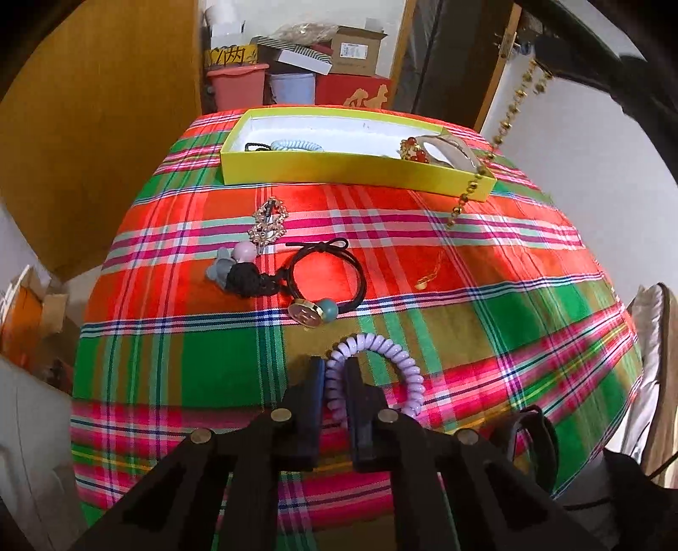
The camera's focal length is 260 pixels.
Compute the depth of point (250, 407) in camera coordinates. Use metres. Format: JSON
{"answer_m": 0.112}
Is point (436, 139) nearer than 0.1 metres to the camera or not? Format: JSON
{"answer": false}
